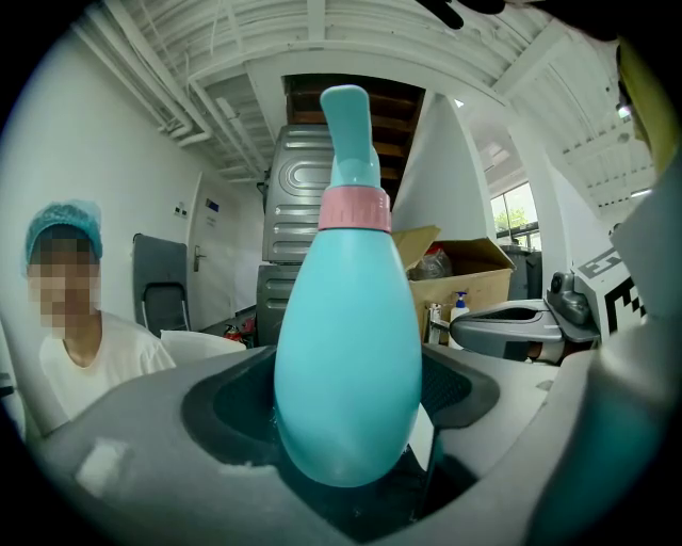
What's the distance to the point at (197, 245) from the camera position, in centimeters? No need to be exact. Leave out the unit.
164
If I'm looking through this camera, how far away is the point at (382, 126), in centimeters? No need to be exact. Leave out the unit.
120
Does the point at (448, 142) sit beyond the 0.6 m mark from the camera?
yes
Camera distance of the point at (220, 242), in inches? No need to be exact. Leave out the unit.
82
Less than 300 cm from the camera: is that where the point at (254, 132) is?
yes
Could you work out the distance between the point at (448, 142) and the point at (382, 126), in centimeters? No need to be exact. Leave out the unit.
63
